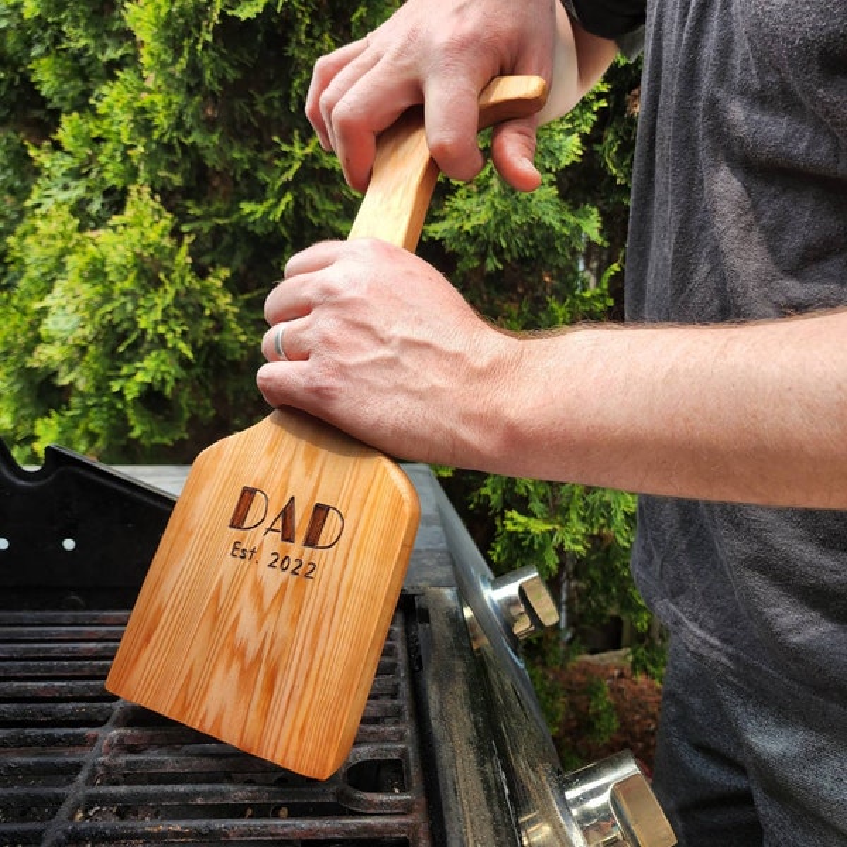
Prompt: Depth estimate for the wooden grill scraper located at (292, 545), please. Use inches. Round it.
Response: approx. 25 inches

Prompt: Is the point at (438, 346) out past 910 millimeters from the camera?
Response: no

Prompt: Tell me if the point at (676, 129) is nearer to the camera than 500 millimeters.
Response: no

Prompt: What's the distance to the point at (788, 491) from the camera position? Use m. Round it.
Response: approx. 0.55 meters

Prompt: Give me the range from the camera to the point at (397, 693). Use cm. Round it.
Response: approx. 66 centimeters

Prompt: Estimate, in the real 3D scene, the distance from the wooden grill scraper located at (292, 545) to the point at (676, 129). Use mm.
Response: approx. 352 millimeters

